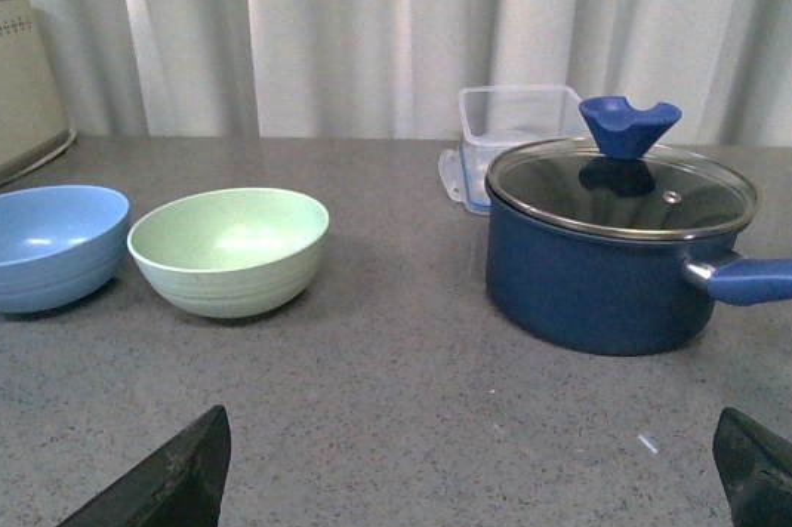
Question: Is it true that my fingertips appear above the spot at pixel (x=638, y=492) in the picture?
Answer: yes

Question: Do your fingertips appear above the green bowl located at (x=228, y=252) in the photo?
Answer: no

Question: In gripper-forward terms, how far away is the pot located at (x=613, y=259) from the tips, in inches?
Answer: 9 in

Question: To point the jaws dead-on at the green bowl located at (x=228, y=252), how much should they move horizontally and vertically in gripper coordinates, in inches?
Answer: left 6 in; down 5 in

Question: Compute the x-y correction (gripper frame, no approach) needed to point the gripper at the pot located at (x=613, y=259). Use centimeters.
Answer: right 10 cm; down 8 cm

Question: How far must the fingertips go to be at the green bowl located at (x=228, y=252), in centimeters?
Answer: 39 cm

